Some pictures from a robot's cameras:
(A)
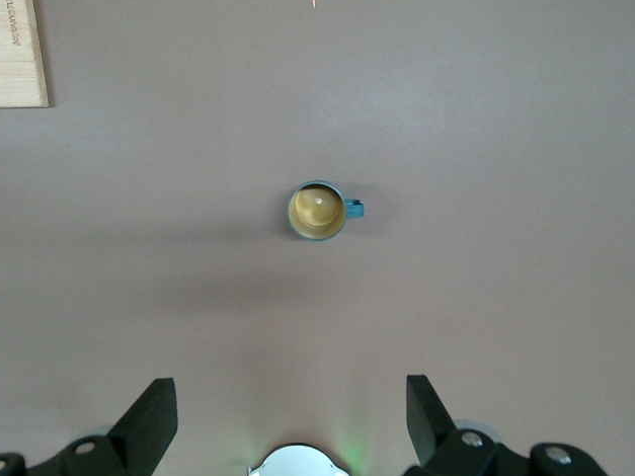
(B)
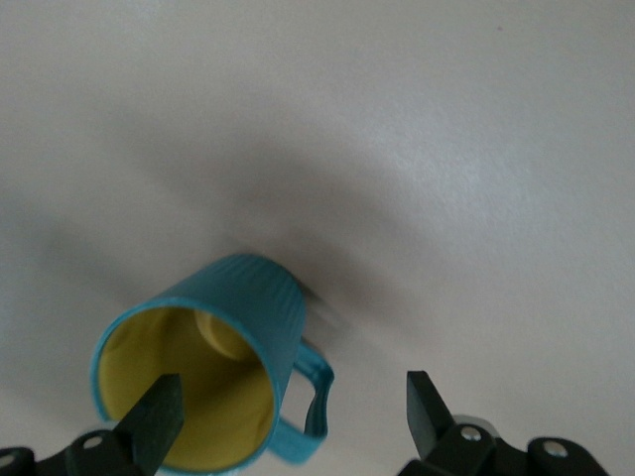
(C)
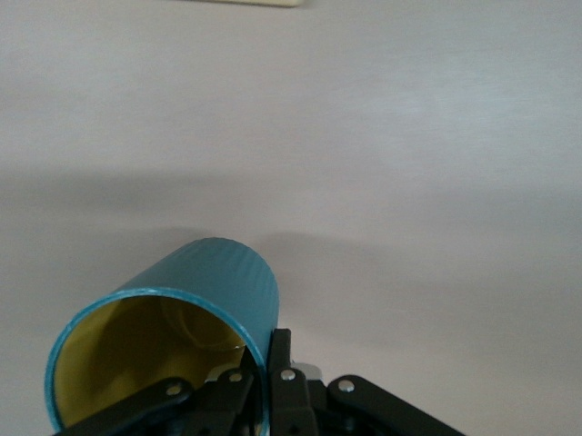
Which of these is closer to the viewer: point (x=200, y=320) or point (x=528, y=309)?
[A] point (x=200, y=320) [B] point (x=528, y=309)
A
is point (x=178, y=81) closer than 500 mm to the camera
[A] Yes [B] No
A
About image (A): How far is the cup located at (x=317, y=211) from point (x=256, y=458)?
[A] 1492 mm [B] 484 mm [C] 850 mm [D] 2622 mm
B
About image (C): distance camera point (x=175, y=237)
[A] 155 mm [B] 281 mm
B
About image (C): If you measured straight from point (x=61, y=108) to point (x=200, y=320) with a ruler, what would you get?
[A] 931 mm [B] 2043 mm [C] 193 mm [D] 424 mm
C
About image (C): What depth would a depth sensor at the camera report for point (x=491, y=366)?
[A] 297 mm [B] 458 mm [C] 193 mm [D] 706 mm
A
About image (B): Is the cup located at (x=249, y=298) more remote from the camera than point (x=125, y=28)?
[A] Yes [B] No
B
